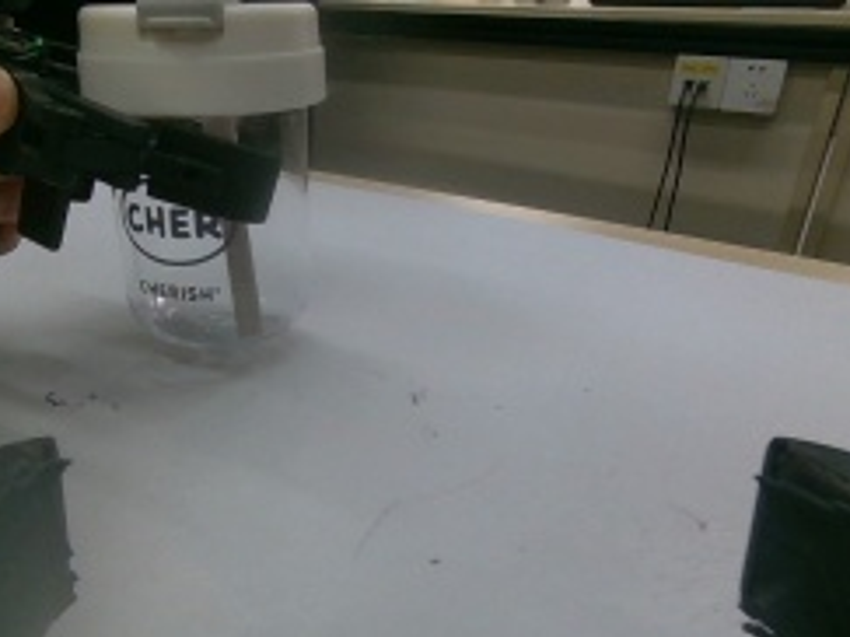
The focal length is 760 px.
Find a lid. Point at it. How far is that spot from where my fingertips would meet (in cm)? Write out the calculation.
Where the fingertips would meet: at (394, 463), depth ≈ 11.2 cm
Lid: at (169, 64), depth ≈ 22.4 cm
Ahead = object depth - fingertip depth = 22.4 - 11.2 = 11.2 cm
Right of the fingertips ≈ -5.8 cm
Down from the fingertips ≈ -11.2 cm
Straight-line distance = √(ahead² + right² + down²) = √(11.2² + (-5.8)² + (-11.2)²) = 16.9 cm
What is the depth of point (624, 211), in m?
1.462
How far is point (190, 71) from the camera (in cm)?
22.6
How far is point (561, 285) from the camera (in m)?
0.371
